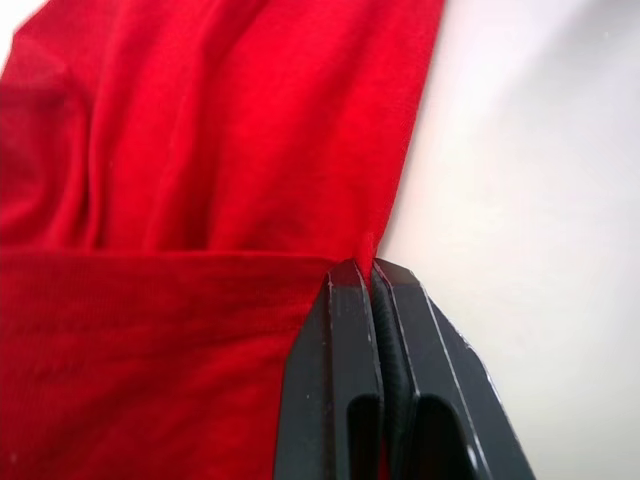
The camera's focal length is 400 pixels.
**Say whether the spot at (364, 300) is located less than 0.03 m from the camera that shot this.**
No

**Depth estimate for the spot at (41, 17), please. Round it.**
It's roughly 0.15 m from the lens.

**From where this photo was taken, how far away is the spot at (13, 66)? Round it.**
It's 0.14 m away.

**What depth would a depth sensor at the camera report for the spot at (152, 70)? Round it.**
Around 0.13 m.

